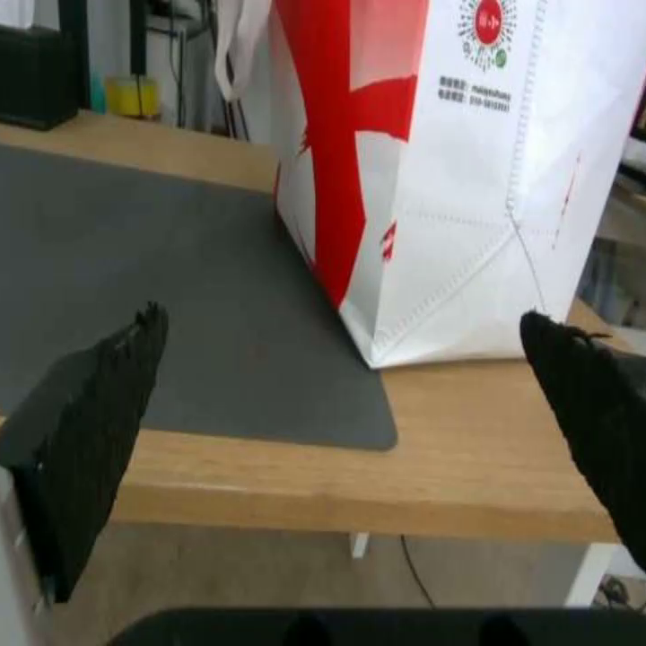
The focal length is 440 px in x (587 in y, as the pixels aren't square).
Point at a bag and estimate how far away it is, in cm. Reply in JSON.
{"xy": [450, 133], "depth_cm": 30.9}
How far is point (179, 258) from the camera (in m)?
0.462
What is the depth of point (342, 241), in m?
0.359
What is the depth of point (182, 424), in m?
0.308
